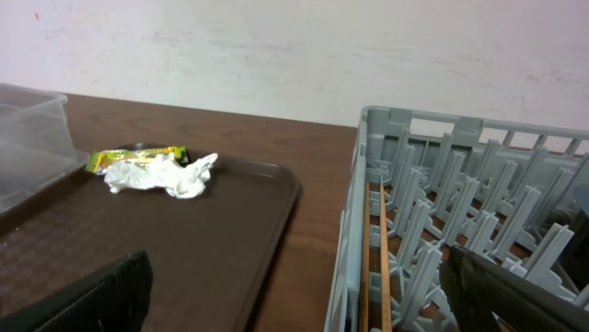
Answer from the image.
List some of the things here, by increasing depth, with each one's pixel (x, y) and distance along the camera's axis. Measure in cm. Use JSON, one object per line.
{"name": "wooden chopstick", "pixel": [364, 272], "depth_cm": 27.0}
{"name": "wooden chopstick", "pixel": [384, 246], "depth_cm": 30.2}
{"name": "brown tray", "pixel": [210, 254], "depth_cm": 30.9}
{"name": "gray plastic dish rack", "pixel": [496, 185], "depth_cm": 34.1}
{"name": "clear plastic container", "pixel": [37, 148], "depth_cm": 37.4}
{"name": "crumpled white tissue", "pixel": [179, 182], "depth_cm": 38.2}
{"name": "yellow snack wrapper", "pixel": [98, 162], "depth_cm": 41.2}

